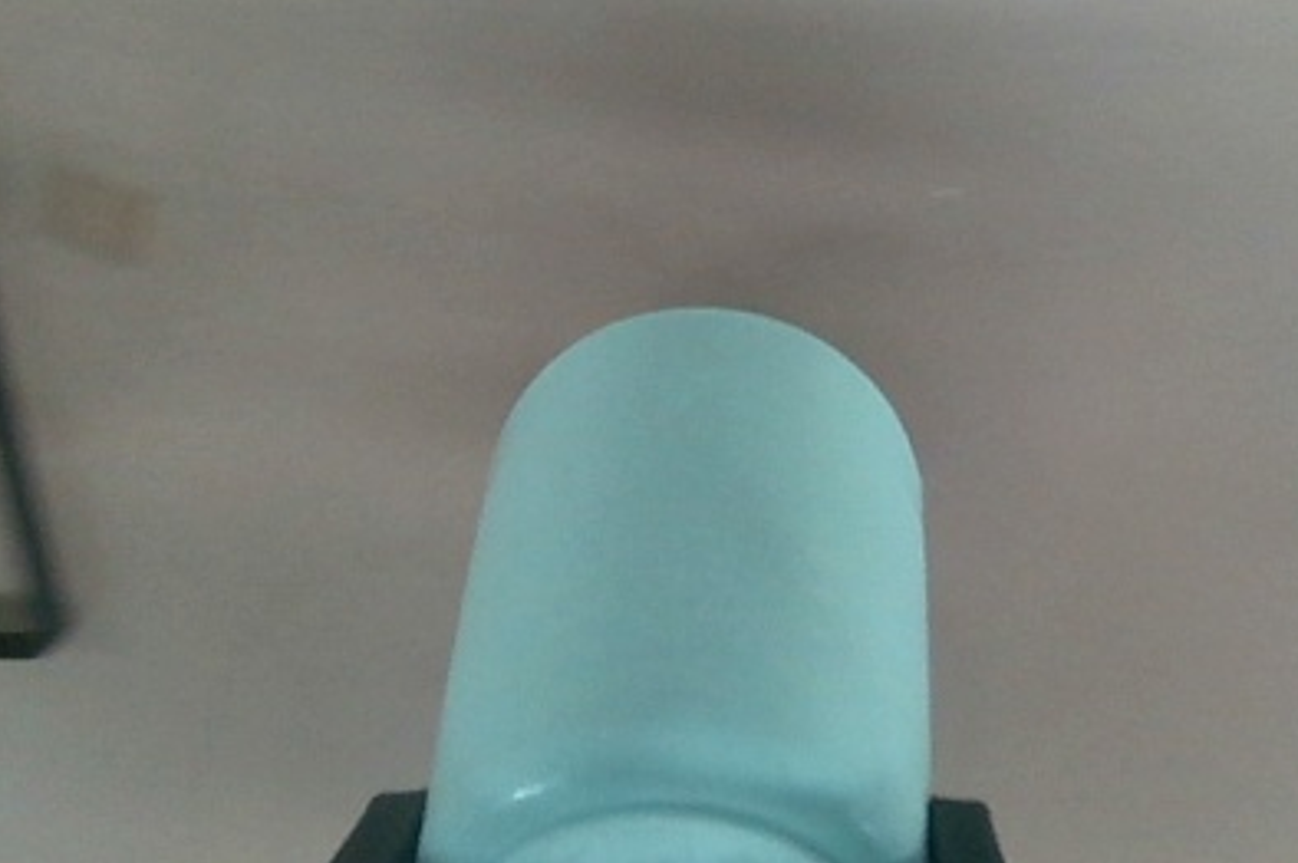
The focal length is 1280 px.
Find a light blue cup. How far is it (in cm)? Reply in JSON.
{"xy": [673, 838], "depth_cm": 12.5}
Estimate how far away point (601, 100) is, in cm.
34.0
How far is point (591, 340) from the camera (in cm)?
19.7
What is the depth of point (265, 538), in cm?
39.5
